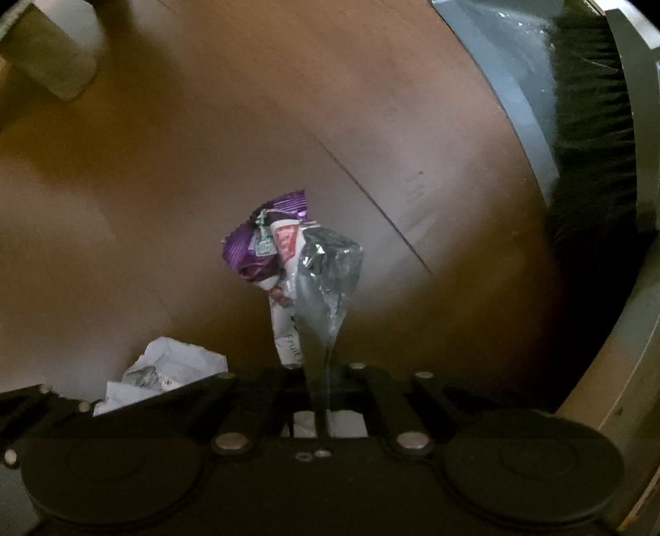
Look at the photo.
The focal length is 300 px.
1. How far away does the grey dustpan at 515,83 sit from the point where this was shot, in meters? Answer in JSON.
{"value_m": 0.19}
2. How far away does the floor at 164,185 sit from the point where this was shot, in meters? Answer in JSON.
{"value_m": 0.18}
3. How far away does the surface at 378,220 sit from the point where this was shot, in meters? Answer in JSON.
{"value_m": 0.19}
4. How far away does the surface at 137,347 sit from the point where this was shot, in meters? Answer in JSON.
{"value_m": 0.18}
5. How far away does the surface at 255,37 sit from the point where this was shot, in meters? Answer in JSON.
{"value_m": 0.18}
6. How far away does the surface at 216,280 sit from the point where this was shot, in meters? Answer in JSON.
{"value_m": 0.18}
